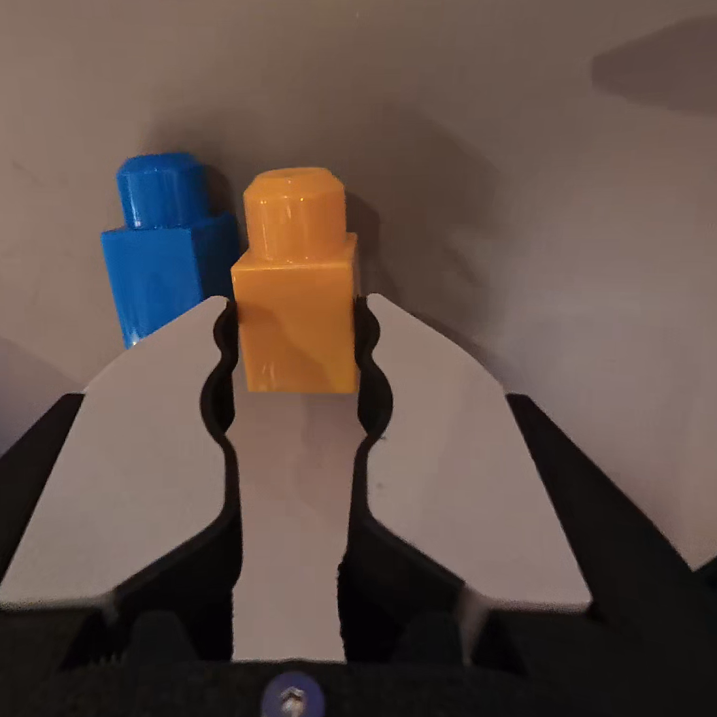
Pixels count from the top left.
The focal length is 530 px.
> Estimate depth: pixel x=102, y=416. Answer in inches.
3.3
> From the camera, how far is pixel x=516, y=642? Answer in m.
0.061
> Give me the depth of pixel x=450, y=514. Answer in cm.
7.4
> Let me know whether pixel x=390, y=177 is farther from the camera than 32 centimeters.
No
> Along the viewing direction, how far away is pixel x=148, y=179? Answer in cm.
14.1
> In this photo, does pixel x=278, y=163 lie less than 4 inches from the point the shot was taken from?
No
